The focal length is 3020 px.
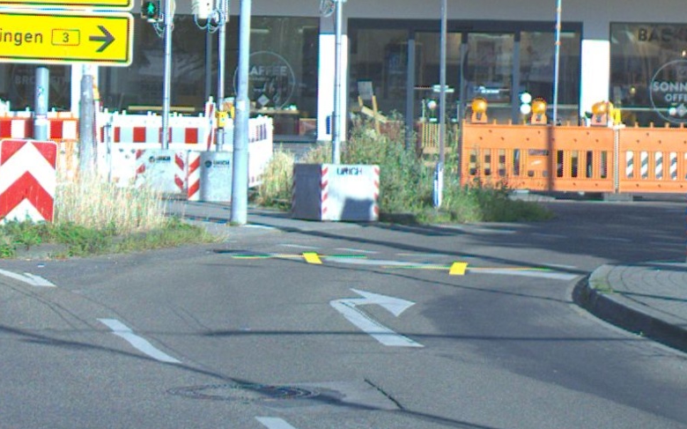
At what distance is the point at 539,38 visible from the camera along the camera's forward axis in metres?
53.5

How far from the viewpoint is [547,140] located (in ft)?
140

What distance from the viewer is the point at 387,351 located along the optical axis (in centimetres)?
1771

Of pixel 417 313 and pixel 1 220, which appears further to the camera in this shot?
pixel 1 220

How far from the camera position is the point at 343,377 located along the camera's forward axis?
1604cm

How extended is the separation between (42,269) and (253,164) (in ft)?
40.9

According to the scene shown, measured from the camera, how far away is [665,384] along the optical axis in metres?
16.1

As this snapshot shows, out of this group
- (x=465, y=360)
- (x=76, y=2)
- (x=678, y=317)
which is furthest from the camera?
(x=76, y=2)

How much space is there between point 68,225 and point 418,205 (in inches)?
282

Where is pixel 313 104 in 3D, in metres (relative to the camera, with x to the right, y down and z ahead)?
(-0.48, -1.79, 49.61)

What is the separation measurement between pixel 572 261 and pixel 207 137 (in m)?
18.6

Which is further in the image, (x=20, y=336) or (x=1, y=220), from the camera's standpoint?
(x=1, y=220)

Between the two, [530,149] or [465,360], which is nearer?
[465,360]

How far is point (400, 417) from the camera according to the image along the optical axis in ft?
46.4

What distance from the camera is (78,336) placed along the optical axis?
18421 millimetres

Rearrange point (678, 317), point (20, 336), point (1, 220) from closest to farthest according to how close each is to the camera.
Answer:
point (20, 336) → point (678, 317) → point (1, 220)

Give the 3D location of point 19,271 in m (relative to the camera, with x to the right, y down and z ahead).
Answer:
(-2.59, 0.46, 24.08)

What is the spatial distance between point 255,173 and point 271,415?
2279cm

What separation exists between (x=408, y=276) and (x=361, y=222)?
7.59 meters

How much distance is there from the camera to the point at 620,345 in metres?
18.9

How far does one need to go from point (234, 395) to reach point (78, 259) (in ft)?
36.9

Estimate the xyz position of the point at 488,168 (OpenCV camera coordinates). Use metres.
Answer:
(2.03, -0.65, 42.62)

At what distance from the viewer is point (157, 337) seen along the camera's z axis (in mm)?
18491
